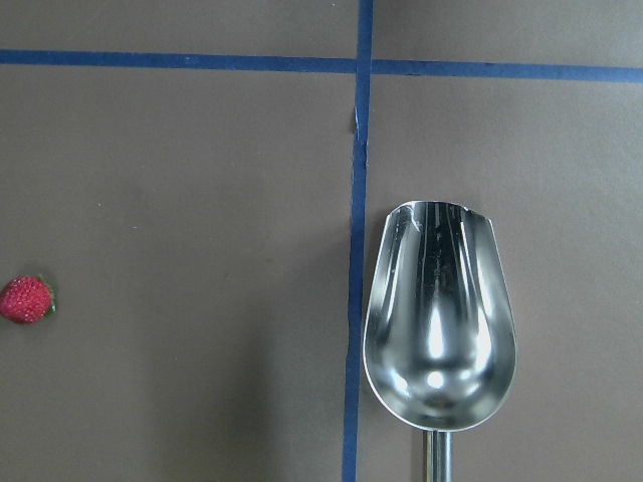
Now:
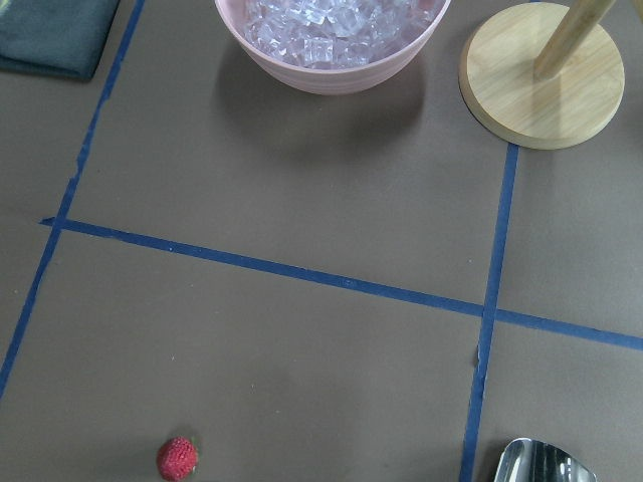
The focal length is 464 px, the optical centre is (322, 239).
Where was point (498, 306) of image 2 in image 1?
[374, 56]
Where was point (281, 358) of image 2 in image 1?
[126, 167]
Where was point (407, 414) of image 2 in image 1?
[283, 201]
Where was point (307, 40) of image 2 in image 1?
out of view
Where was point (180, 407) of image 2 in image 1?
[20, 244]
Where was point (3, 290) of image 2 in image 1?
out of view
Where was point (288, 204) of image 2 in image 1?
out of view
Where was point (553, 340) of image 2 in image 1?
[440, 86]
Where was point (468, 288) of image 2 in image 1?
[335, 41]
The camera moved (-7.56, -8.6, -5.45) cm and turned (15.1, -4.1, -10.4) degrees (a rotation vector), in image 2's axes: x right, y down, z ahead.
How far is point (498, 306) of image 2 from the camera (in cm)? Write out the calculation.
Match in image 1: (374, 56)
Lens distortion: small
With the camera's turn undone = (374, 56) rotated by (-15.1, 4.1, 10.4) degrees = (424, 199)
Disparity in y = 199 - 306 = -107 px
Pixels from centre = 199 - 239 = -40 px
Depth = (focal length * move down - pixels from centre * move ahead) / disparity = (464 * (-8.6) - (-40) * (-5.45)) / (-107) = (-3990.4 - 218) / (-107) = -4208.4 / (-107) = 39.3 cm
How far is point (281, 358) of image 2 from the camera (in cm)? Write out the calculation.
Match in image 1: (126, 167)
Lens distortion: small
With the camera's turn undone = (126, 167) rotated by (-15.1, 4.1, 10.4) degrees = (171, 260)
Disparity in x = 171 - 281 = -110 px
Pixels from centre = 171 - 322 = -151 px
Depth = (focal length * move right - pixels from centre * move ahead) / disparity = (464 * (-7.56) - (-151) * (-5.45)) / (-110) = (-3507.84 - 822.95) / (-110) = -4330.79 / (-110) = 39.4 cm
